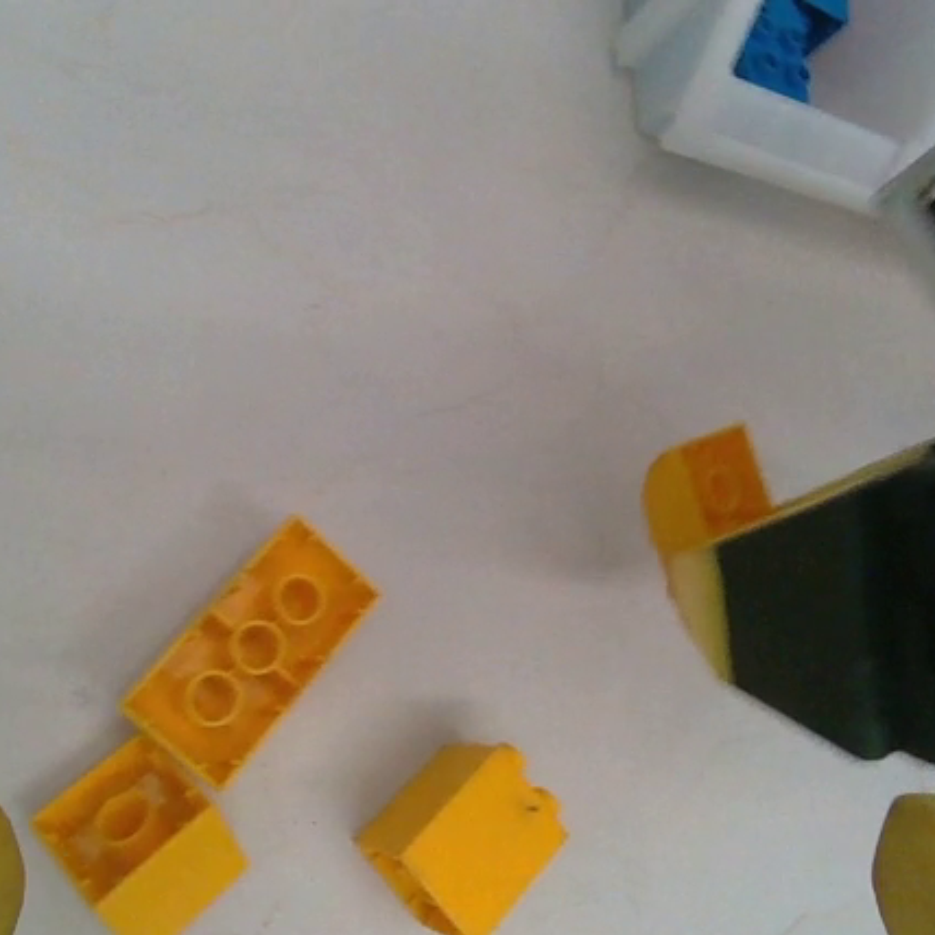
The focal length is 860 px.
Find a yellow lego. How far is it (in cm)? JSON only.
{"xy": [466, 835], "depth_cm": 21.3}
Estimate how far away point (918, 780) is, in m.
0.331
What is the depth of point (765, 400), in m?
0.338
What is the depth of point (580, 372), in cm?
30.0
